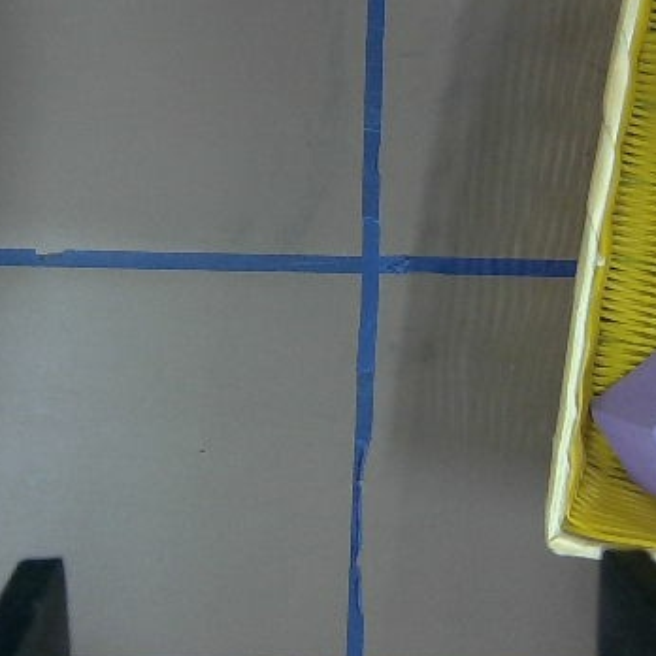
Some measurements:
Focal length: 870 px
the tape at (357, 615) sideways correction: 0.042 metres right
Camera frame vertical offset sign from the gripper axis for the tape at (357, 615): Down
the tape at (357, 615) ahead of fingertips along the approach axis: 0.337 metres
